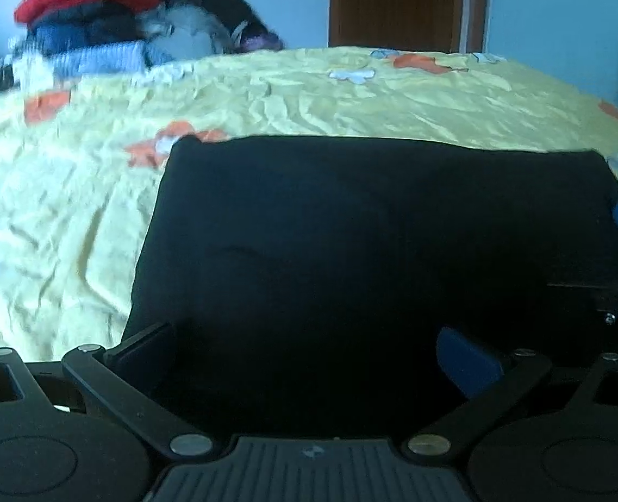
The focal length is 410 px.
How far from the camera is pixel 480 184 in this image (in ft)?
0.678

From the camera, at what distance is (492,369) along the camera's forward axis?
0.316 ft

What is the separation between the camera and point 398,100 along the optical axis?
0.406 m

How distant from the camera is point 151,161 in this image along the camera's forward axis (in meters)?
0.297

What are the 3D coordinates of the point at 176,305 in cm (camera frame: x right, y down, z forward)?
(-5.2, 2.2, 15.3)

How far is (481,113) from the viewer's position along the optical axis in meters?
0.382

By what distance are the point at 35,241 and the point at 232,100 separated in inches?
10.62

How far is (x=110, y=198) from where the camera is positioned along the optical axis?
25.4 cm

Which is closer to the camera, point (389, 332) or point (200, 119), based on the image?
point (389, 332)

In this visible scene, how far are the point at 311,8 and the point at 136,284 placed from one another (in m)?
2.424

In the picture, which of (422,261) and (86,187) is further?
(86,187)

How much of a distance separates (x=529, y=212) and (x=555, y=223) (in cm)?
1.5

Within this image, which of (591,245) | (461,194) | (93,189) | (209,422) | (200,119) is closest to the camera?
(209,422)

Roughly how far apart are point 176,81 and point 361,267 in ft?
1.484

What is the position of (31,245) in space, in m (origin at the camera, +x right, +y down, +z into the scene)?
(-0.175, -0.001, 0.210)

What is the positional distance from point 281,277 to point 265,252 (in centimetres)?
1.8

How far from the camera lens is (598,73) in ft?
2.454

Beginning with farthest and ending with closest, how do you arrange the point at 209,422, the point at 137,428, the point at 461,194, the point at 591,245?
the point at 461,194
the point at 591,245
the point at 209,422
the point at 137,428

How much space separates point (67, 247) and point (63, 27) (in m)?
1.671

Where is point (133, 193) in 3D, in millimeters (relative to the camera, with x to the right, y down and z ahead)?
(-122, -39, 259)

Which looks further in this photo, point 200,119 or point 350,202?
point 200,119

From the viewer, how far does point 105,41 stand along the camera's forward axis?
1376mm

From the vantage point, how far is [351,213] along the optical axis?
0.195m
